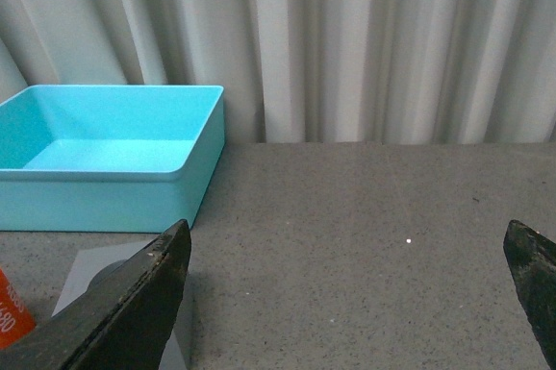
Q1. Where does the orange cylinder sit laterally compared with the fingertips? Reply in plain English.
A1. The lateral move that lines the hand up with the orange cylinder is 263mm left.

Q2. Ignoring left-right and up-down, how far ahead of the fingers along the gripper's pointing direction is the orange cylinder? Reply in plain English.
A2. The approach-axis offset between the TCP and the orange cylinder is 131mm.

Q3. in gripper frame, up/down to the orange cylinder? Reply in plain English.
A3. In the wrist camera image, the vertical offset of the orange cylinder from the gripper's pointing line is 233mm down.

